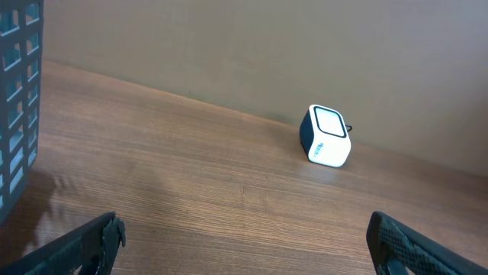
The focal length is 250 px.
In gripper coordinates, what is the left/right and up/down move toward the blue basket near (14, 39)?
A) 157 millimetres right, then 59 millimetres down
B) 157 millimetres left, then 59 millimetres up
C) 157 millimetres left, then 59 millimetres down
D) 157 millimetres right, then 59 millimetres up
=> B
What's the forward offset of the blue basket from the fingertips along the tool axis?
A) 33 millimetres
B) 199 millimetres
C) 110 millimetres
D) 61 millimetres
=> C
